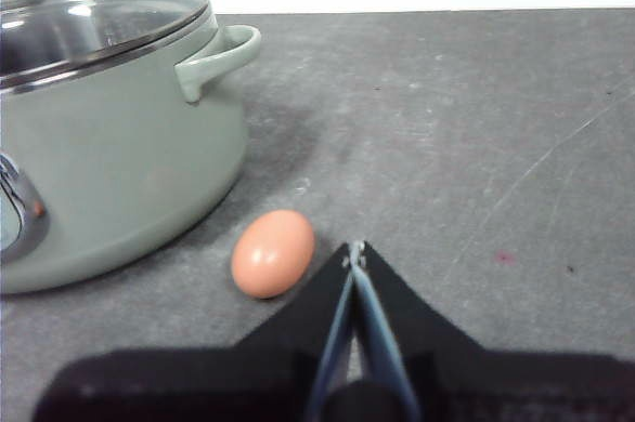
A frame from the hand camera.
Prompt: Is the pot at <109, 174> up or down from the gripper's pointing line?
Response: Down.

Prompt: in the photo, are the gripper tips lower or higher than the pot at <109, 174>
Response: Lower.

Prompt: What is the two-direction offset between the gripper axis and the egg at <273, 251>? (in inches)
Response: Left by 1.8 in, down by 3.0 in.

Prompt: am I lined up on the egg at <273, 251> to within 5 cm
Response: No.

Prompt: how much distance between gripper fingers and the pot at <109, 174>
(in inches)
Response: 7.5 in.

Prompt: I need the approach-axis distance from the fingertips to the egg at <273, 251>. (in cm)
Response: 12.3 cm.

